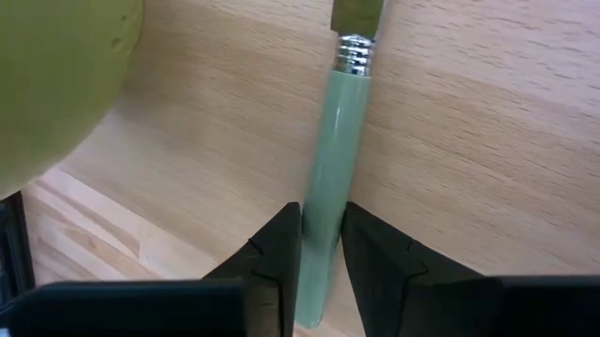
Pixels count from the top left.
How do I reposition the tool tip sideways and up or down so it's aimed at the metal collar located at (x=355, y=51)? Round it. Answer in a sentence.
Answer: The horizontal and vertical correction to target the metal collar located at (x=355, y=51) is 0 cm to the right and 6 cm up.
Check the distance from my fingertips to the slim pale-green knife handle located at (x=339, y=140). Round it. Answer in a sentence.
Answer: The distance separating the slim pale-green knife handle located at (x=339, y=140) from the fingertips is 3 cm.
